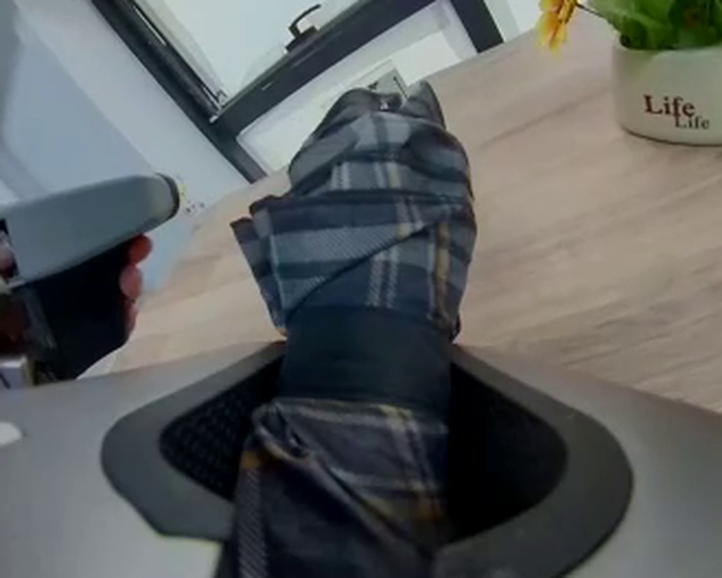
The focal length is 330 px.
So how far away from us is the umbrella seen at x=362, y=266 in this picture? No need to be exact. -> roughly 9 centimeters
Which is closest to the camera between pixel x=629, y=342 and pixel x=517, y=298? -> pixel x=629, y=342
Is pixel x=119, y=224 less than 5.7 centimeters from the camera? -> no
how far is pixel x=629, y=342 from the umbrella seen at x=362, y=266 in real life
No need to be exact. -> roughly 17 centimeters
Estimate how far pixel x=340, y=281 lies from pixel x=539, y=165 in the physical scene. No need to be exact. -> roughly 26 centimeters
